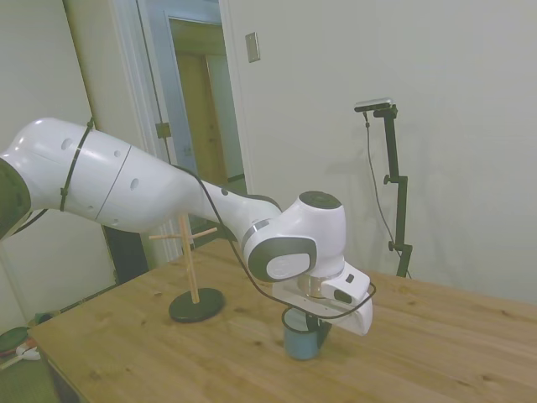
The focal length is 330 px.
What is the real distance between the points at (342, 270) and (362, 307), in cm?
6.8
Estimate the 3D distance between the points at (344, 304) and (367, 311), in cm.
4.2
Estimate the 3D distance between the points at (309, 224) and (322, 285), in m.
0.122
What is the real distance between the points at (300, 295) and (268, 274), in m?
0.158
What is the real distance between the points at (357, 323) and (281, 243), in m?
0.221
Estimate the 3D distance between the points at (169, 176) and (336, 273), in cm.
31.6
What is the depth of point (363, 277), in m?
0.579
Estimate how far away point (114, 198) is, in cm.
38.2
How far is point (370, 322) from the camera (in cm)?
58.0
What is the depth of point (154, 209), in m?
0.409
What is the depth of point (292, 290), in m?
0.642
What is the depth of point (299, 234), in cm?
50.7
